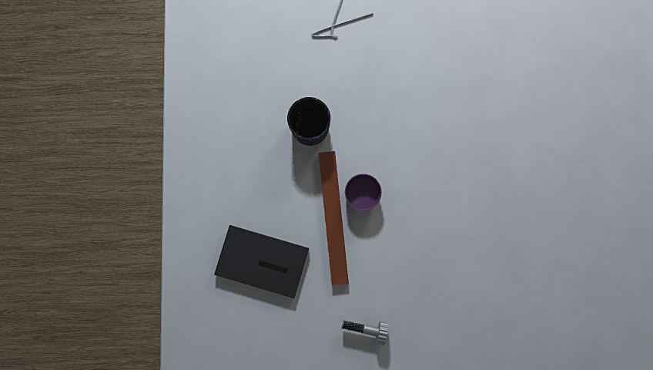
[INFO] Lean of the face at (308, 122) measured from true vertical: 90 degrees
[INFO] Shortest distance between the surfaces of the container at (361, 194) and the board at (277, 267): 8 centimetres
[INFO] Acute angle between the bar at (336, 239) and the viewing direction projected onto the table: 7 degrees
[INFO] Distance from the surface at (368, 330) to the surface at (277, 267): 14 centimetres
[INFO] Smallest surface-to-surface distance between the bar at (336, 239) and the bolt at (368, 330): 4 centimetres
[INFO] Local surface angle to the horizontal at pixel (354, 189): 0 degrees
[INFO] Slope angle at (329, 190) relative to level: 0 degrees
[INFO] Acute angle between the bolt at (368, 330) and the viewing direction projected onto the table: 79 degrees
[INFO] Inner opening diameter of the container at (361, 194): 4 centimetres
